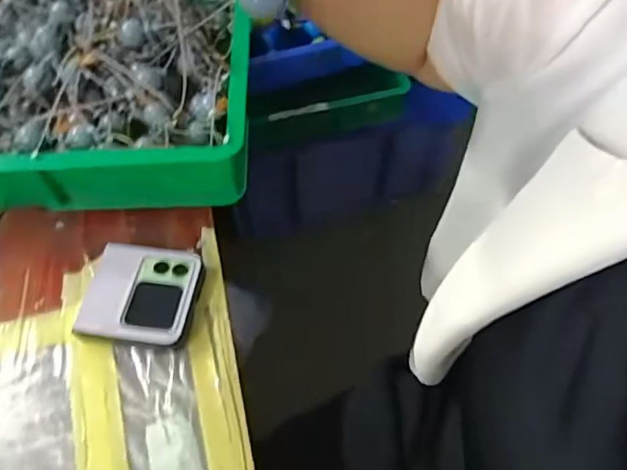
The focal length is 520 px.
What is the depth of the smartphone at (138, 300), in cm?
41.7
